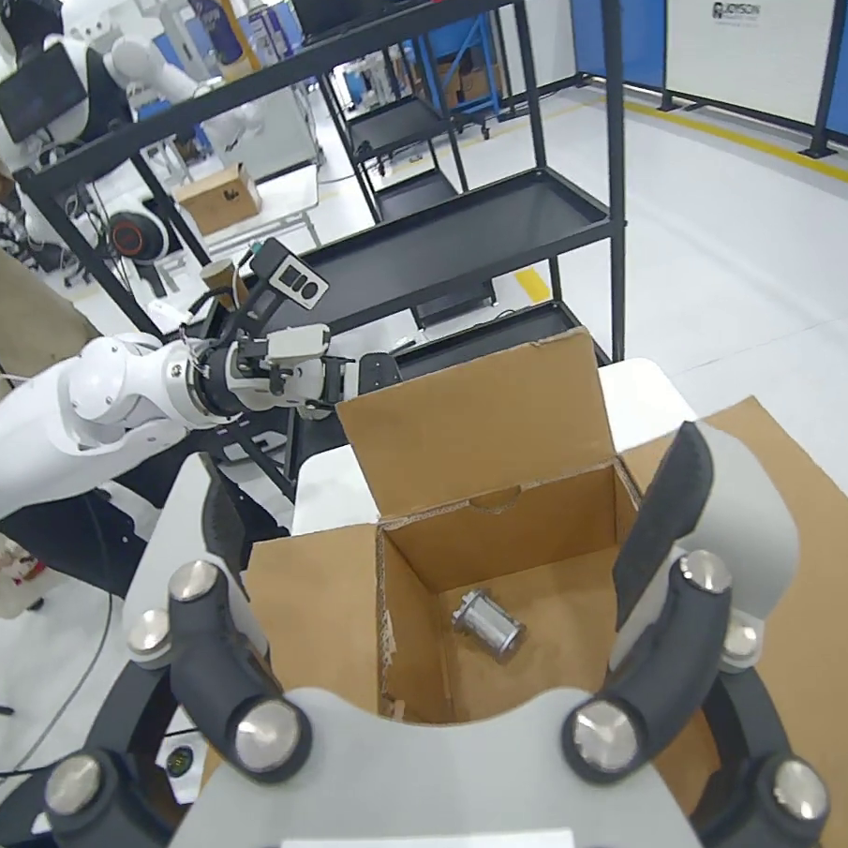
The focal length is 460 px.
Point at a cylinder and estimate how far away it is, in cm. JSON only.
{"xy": [488, 625], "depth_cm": 44.4}
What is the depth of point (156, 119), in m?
0.488
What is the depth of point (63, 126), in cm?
96.1
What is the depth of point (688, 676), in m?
0.061
